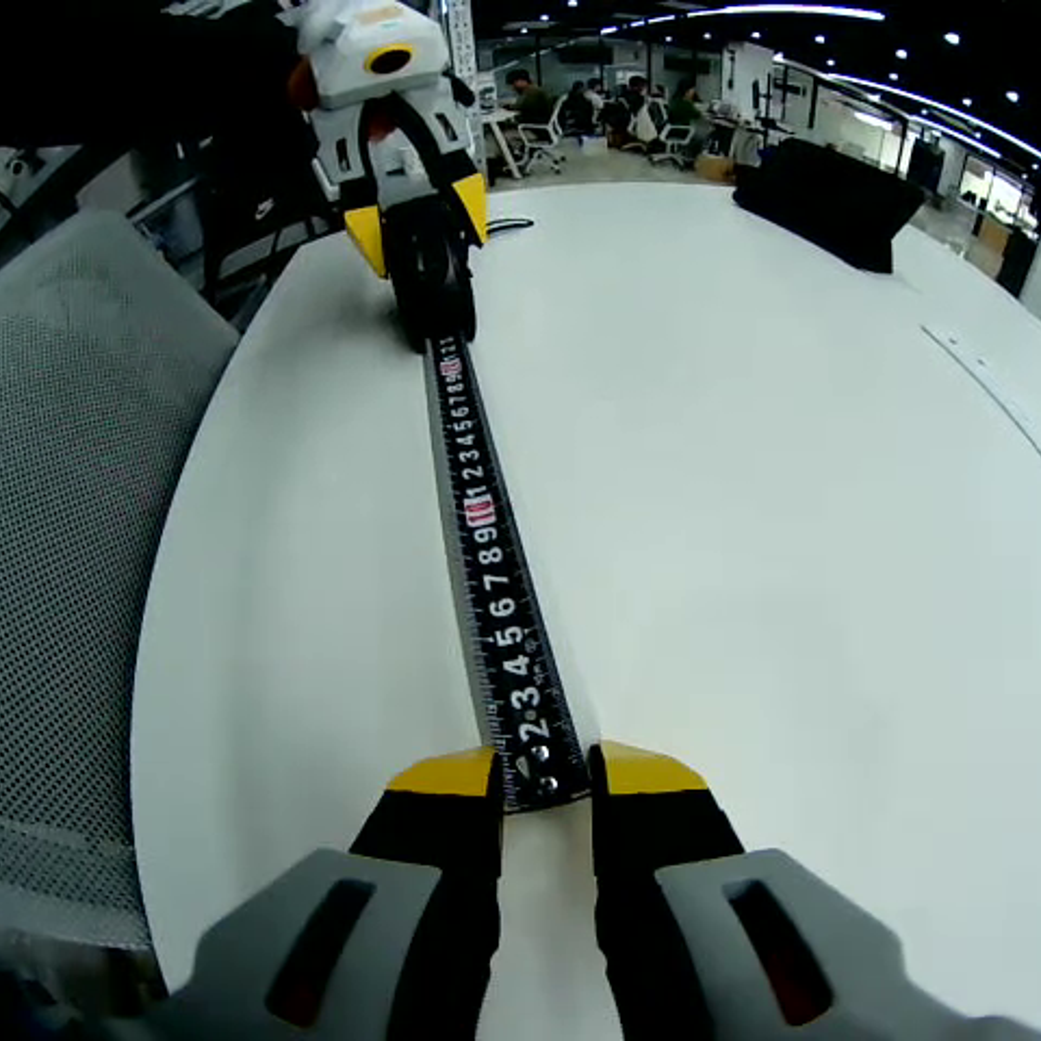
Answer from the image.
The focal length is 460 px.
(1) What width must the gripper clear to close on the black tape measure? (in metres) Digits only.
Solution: 0.025
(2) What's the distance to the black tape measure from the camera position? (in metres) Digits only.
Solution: 0.119
